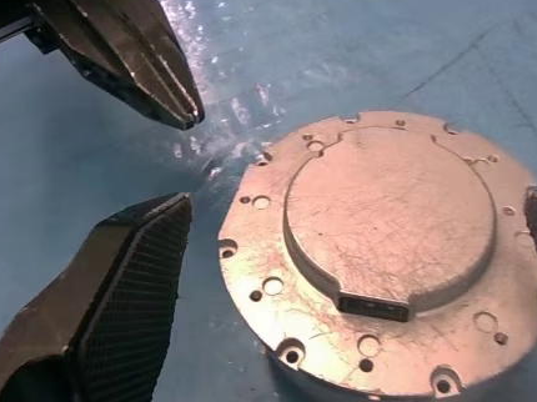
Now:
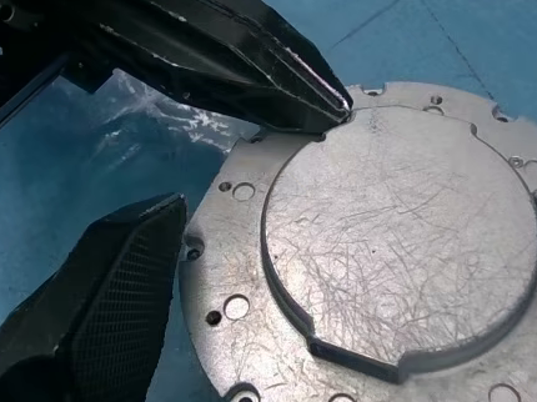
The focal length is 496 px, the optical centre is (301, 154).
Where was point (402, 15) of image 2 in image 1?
[465, 69]
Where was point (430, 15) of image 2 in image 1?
[490, 69]
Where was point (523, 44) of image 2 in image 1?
out of view
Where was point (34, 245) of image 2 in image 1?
hidden
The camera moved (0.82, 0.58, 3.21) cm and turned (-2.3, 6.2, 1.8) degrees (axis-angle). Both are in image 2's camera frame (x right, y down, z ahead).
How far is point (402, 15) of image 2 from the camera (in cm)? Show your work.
Match in image 1: (465, 69)
Lens distortion: small
Without the rotation = (465, 69) rotated by (2.3, -6.2, -1.8) degrees = (405, 47)
Shift in y = 47 - 15 = 32 px
Pixels from centre = 47 - 154 = -107 px
Depth = (focal length * move down - pixels from centre * move ahead) / shift = (496 * 0.58 - (-107) * 3.21) / 32 = (287.68 - (-343.47)) / 32 = 631.15 / 32 = 19.7 cm
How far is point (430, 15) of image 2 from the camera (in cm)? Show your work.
Match in image 1: (490, 69)
Lens distortion: small
Without the rotation = (490, 69) rotated by (2.3, -6.2, -1.8) degrees = (429, 47)
Shift in y = 47 - 15 = 32 px
Pixels from centre = 47 - 154 = -107 px
Depth = (focal length * move down - pixels from centre * move ahead) / shift = (496 * 0.58 - (-107) * 3.21) / 32 = (287.68 - (-343.47)) / 32 = 631.15 / 32 = 19.7 cm
